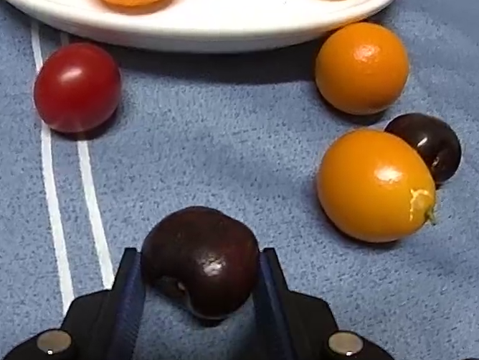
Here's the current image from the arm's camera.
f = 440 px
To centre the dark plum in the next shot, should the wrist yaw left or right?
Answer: right
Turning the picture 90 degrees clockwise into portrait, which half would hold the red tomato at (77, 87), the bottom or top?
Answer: top
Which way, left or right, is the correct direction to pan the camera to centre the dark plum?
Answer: right
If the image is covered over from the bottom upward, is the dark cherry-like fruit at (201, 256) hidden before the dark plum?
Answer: yes
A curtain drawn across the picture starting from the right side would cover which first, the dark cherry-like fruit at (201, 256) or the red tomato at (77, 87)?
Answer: the dark cherry-like fruit
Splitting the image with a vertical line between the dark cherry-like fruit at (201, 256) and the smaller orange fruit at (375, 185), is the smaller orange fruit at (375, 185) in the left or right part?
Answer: right
